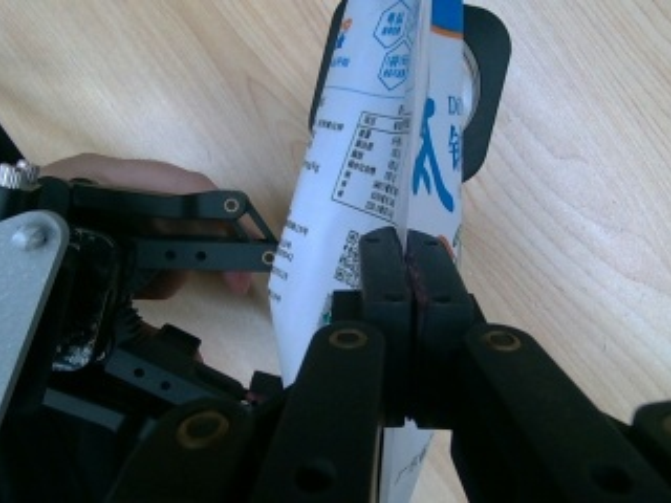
Prompt: What's the depth to the surface at column 118, row 149?
A: 0.158 metres
B: 0.282 metres
Response: B

Prompt: Depth of the surface at column 244, row 348 from the viewer?
A: 0.134 metres
B: 0.278 metres
Response: B

Prompt: From the camera, how far is the surface at column 527, row 172?
A: 0.124 metres
B: 0.256 metres
C: 0.531 metres
D: 0.060 metres
Response: B

Prompt: Please identify which of the surface at column 628, row 271 and the surface at column 428, row 124 is nearest the camera.
A: the surface at column 628, row 271
B: the surface at column 428, row 124
Response: B

